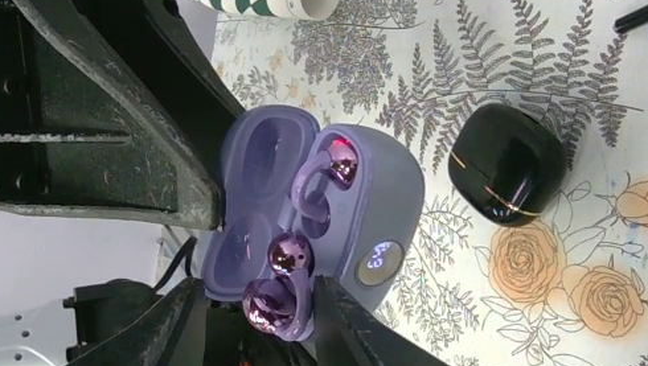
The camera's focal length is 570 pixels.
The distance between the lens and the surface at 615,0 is 24 centimeters.
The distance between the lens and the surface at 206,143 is 18 centimeters.
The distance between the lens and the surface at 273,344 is 45 centimeters.
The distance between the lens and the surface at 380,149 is 14 centimeters.
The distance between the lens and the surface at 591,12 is 25 centimeters.
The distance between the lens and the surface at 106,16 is 20 centimeters.
